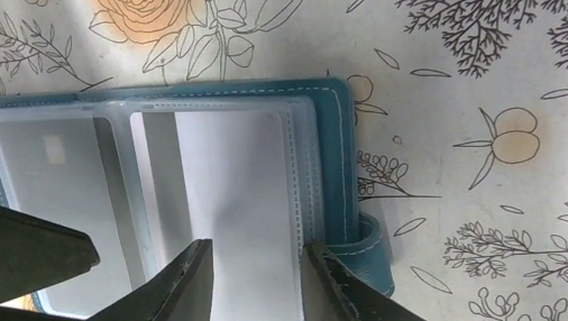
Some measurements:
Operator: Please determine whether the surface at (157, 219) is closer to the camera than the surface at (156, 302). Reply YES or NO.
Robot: NO
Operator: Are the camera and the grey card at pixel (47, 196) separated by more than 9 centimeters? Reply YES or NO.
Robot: YES
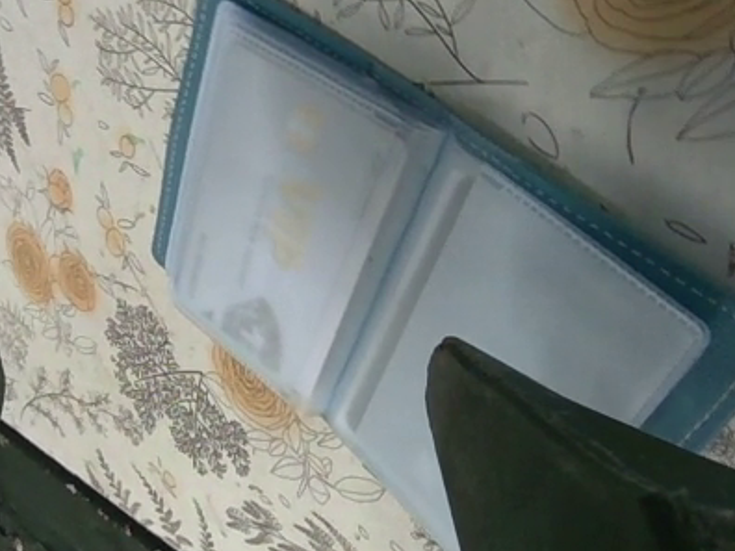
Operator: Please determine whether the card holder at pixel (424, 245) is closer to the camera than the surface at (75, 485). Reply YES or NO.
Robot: YES
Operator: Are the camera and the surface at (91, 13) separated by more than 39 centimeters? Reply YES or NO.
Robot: NO
